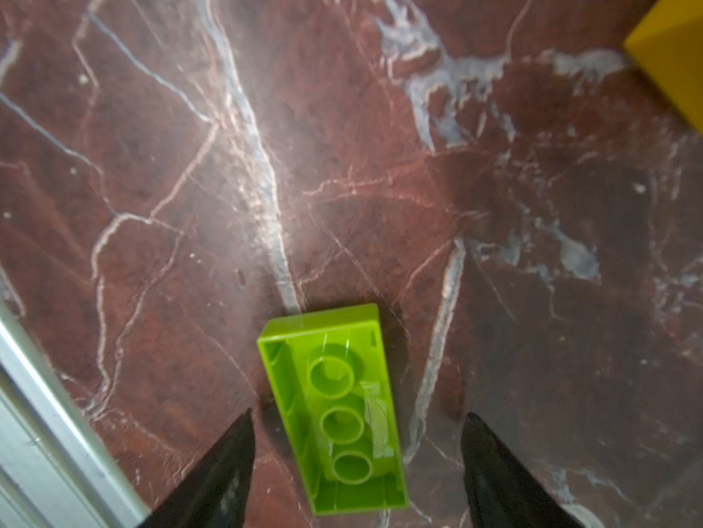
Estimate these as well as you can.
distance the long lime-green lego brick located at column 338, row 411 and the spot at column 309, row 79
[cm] Roughly 8.5cm.
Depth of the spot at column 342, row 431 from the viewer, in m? 0.090m from the camera.
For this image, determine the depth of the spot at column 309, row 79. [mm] That's 70mm.
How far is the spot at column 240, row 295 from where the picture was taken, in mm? 89mm.
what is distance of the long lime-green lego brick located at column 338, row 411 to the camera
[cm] 9.0cm.
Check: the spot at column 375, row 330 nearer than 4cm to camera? No
